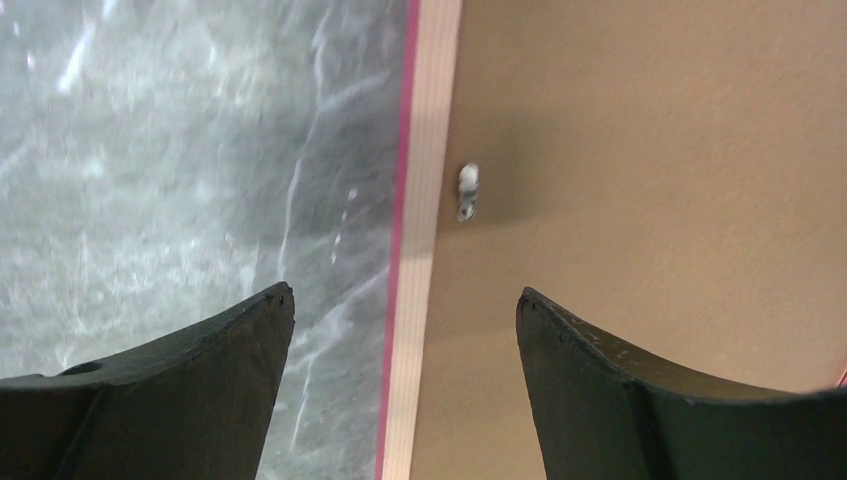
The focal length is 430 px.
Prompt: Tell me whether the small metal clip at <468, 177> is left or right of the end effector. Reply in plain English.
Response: Hmm, right.

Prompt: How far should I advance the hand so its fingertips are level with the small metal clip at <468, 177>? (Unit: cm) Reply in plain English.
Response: 5.3 cm forward.

